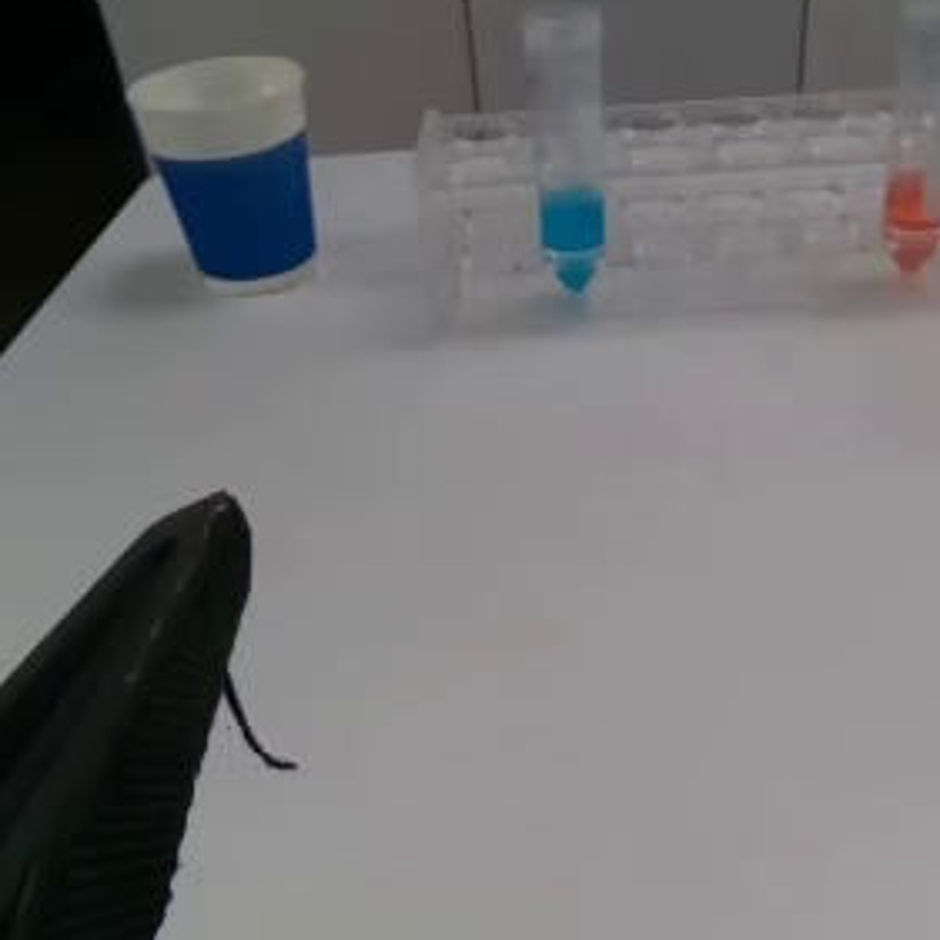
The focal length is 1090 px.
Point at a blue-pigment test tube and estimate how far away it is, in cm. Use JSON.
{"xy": [560, 28], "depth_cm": 41.3}
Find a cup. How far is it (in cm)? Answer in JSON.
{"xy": [219, 108], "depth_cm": 45.4}
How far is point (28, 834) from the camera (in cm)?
7.1
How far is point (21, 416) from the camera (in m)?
0.45
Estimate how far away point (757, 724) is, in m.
0.29
